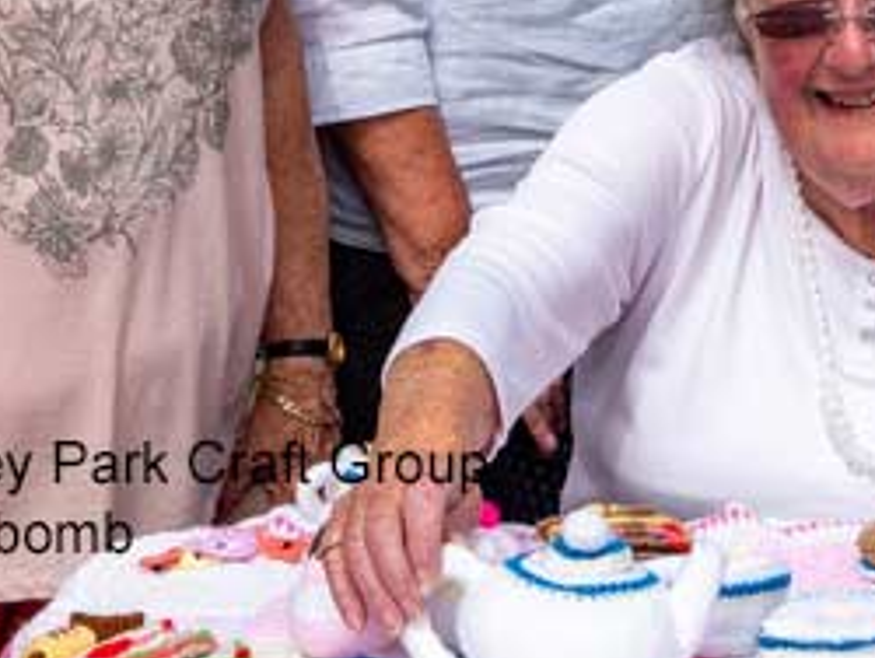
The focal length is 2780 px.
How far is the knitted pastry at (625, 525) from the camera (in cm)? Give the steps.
Edge pixels: (543, 519), (693, 548)
Actual size ~ 12.6 cm
Size in pixels = sqrt((693 - 543)**2 + (548 - 519)**2) = 153 px
Depth = focal length * actual size / size in pixels = 2780 * 12.6 / 153 = 228.9 cm
